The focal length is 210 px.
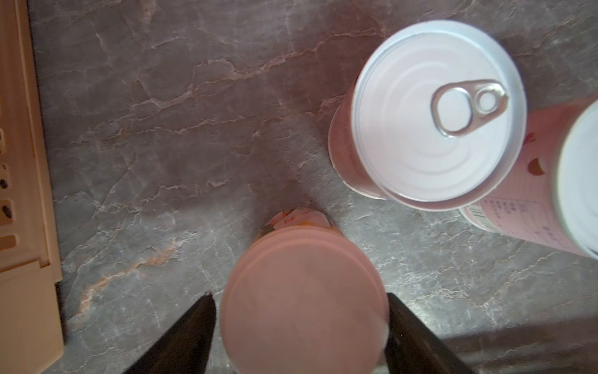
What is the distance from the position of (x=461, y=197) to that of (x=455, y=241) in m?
0.08

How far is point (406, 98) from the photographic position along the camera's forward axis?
90 millimetres

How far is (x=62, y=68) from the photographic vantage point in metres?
0.15

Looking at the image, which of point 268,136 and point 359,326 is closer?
point 359,326

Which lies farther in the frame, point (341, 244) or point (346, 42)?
point (346, 42)

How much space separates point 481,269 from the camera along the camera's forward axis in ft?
0.51

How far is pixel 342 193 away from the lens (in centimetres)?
15.2

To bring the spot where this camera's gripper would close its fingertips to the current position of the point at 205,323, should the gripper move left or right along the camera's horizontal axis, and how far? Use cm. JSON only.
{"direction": "left", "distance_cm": 3.7}

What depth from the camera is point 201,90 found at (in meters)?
0.15

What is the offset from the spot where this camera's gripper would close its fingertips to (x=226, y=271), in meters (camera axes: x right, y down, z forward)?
(-0.051, 0.008, 0.058)

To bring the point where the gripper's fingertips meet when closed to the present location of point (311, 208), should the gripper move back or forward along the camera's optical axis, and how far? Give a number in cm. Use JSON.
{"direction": "forward", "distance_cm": 5.6}

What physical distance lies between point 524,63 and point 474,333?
187 millimetres

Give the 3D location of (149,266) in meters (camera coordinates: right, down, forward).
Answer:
(-0.108, 0.055, 0.153)

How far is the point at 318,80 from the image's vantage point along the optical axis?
15.0cm

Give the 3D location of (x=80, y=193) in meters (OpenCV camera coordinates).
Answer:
(-0.156, 0.005, 0.151)

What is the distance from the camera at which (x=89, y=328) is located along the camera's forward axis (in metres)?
0.15

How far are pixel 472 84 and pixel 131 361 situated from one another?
265 mm

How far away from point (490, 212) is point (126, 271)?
9.75 inches

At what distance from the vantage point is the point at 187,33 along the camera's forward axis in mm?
148

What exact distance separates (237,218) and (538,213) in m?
0.17

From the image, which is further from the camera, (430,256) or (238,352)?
(430,256)

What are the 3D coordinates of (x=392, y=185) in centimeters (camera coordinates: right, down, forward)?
(4.3, 0.0, 9.3)

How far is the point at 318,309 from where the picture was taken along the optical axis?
7.7 cm

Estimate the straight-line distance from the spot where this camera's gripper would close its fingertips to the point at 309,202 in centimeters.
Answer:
7.0

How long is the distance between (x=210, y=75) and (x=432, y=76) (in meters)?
0.14
